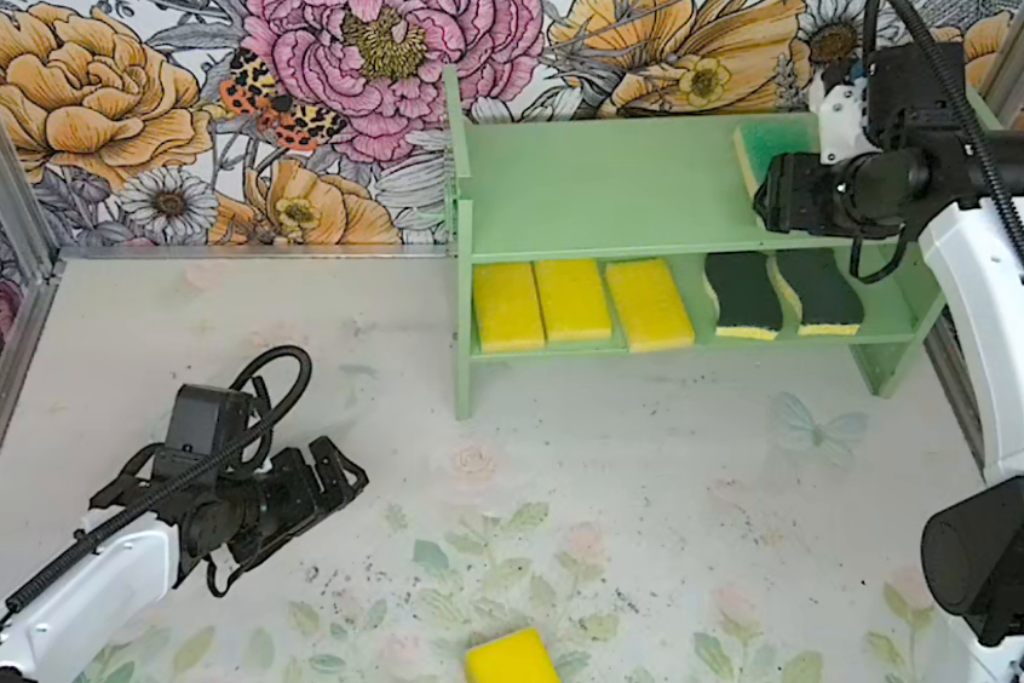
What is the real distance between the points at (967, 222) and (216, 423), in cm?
53.7
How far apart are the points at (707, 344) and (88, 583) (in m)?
0.673
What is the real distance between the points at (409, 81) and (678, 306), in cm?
41.0
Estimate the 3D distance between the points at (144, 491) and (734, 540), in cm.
62.1
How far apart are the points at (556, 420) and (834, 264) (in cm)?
35.9
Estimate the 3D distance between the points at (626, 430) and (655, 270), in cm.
18.7
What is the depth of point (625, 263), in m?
1.036
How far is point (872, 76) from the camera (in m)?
0.687
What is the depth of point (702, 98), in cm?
111.9
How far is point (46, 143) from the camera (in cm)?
115.8
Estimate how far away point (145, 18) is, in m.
1.023
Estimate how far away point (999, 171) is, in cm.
56.0
